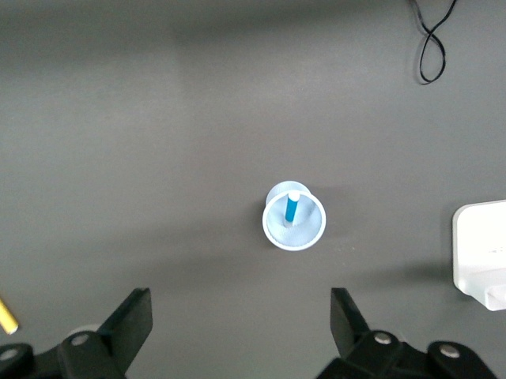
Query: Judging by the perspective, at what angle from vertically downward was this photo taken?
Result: 11 degrees
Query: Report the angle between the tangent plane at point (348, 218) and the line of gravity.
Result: 90 degrees
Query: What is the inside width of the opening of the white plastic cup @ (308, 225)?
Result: 0.085 m
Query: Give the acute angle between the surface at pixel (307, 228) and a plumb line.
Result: 4 degrees
